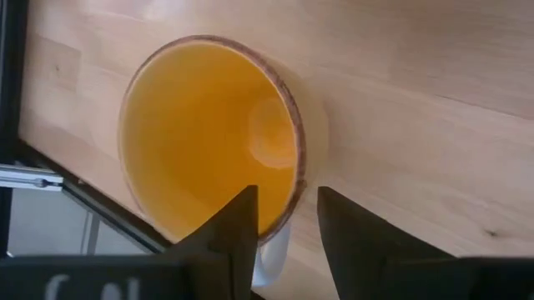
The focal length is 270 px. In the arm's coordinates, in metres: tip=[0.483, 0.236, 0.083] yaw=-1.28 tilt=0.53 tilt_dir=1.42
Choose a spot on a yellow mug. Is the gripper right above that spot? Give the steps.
Yellow mug: at (215, 121)
Going straight down, the gripper lands at: (341, 160)
Gap right in the picture ≈ -0.065 m
Gap up in the picture ≈ 0.027 m
Picture right, in the arm's axes = (cos(yaw), sin(yaw)) = (cos(-1.28), sin(-1.28)) = (0.287, -0.958)
Picture up, in the arm's axes = (-sin(yaw), cos(yaw)) = (0.958, 0.287)
Move = gap right · picture right + gap up · picture up = -0.065 · (0.287, -0.958) + 0.027 · (0.958, 0.287) = (0.007, 0.070) m
Target = tip + move = (0.483, 0.236) + (0.007, 0.070) = (0.490, 0.306) m
Length of the move = √(0.007² + 0.070²) = 0.070 m
Lined up (within 0.02 m)? 0.070 ≥ 0.02, so no
